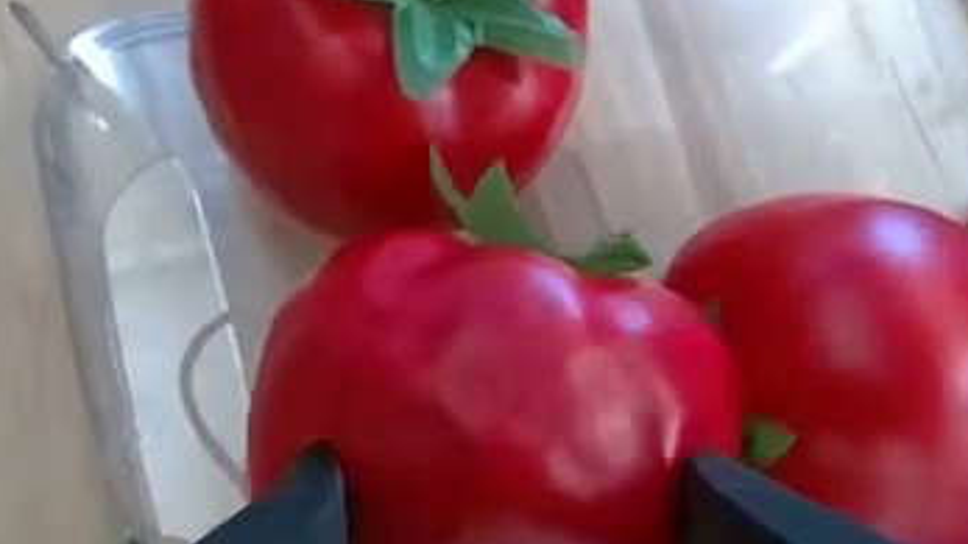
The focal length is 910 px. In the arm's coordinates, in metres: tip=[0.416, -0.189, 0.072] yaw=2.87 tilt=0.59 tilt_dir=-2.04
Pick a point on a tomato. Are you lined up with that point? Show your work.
Tomato: pixel (880, 325)
Spot straight below the gripper: (531, 492)
Offset right in the image ≈ 0.052 m
Offset up in the image ≈ 0.024 m
Image right, in the arm's axes = (cos(yaw), sin(yaw)) = (cos(2.87), sin(2.87)) = (-0.963, 0.268)
Image up, in the arm's axes = (-sin(yaw), cos(yaw)) = (-0.268, -0.963)
Move = offset right × image right + offset up × image up = 0.052 × (-0.963, 0.268) + 0.024 × (-0.268, -0.963) = (-0.057, -0.009) m
Goal = tip + move = (0.416, -0.189) + (-0.057, -0.009) = (0.359, -0.198) m
Length of the move = √((-0.057)² + (-0.009)²) = 0.058 m
Lined up (within 0.02 m)? 0.058 ≥ 0.02, so no
